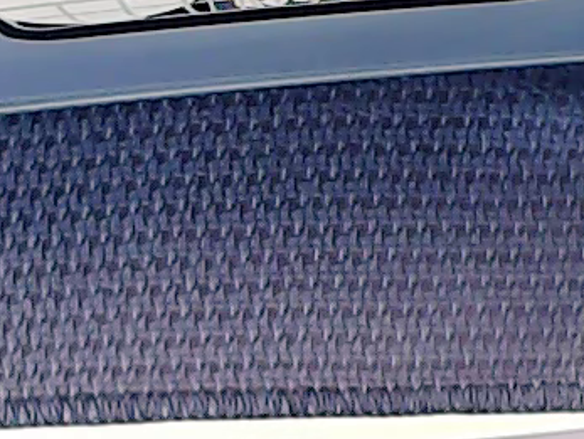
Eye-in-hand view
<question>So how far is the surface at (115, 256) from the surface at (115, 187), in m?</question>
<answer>0.019 m.</answer>
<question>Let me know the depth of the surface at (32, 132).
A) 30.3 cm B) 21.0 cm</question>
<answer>A)</answer>
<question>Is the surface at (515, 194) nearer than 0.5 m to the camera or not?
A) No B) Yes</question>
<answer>B)</answer>
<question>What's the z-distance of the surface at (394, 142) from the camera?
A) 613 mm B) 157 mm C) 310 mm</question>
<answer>C)</answer>
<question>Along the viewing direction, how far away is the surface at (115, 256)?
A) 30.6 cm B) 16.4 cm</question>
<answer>A)</answer>
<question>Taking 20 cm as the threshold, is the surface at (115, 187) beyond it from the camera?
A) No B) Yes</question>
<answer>B)</answer>
